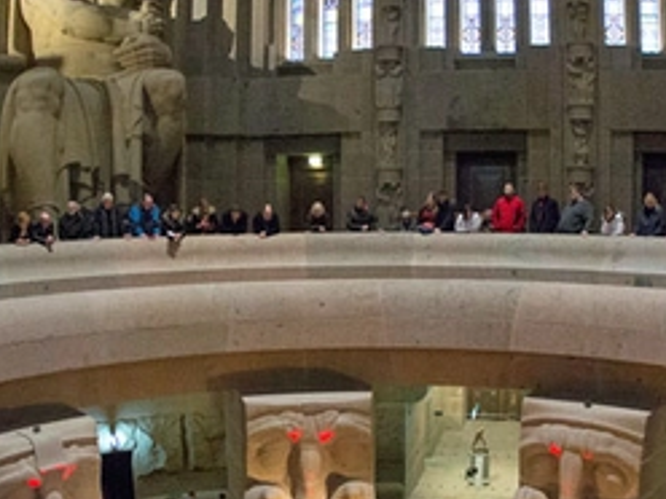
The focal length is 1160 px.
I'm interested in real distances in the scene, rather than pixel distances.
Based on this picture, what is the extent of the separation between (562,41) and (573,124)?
1280mm

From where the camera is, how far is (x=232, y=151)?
59.3 feet

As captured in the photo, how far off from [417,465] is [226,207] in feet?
16.1

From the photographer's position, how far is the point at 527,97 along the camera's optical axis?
1752cm

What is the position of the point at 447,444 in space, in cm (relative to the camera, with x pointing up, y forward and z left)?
(-309, 1836, -182)

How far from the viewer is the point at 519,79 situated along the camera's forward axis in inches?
690

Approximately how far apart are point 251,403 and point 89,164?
4442 mm

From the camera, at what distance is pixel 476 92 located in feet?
57.7

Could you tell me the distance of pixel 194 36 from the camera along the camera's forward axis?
706 inches

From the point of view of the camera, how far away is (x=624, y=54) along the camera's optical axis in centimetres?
1743

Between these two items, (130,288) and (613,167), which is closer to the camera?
(130,288)

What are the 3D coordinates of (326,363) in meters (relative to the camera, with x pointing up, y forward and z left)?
(-1.37, 13.88, 0.08)

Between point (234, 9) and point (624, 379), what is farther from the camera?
point (234, 9)

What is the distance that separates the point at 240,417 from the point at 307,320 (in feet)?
4.45

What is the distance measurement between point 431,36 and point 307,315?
261 inches

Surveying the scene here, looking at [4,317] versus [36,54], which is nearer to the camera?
[4,317]

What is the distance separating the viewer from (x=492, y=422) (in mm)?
18364

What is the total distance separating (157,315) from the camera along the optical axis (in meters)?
12.9

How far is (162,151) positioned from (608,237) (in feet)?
20.1

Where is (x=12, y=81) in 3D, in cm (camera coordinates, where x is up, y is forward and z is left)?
(239, 1648, 457)

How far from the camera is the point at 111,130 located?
15.5 meters
